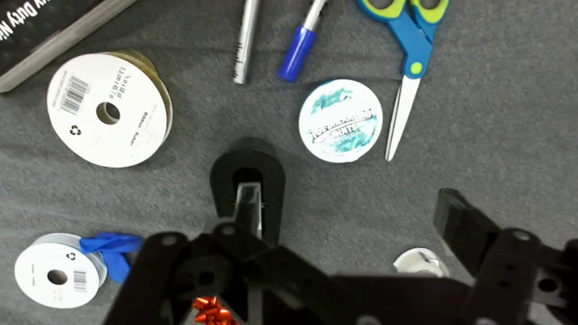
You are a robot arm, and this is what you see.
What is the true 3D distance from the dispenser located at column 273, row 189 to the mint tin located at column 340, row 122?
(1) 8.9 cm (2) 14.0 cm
1
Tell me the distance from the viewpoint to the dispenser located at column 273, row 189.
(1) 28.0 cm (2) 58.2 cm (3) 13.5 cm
1
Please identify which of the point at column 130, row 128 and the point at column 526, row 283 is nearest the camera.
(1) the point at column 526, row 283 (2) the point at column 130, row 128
1
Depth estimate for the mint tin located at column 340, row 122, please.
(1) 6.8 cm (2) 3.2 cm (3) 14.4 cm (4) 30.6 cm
4
